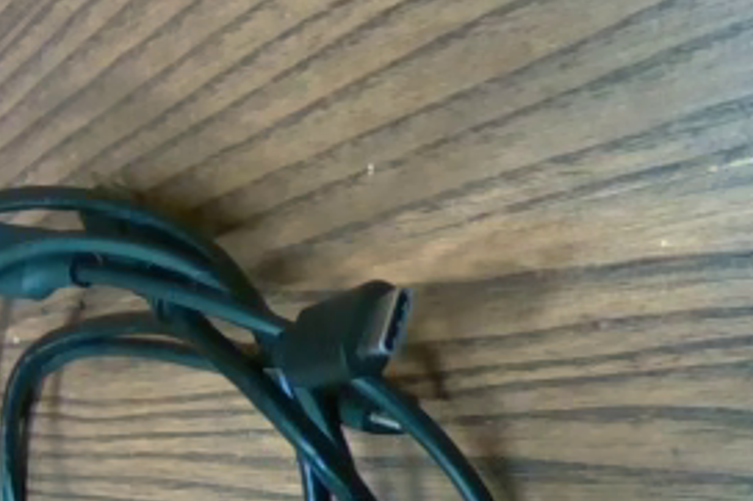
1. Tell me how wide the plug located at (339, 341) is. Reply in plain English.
Close to 0.5 inches.
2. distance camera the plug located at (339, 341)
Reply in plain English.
That's 5.2 inches.
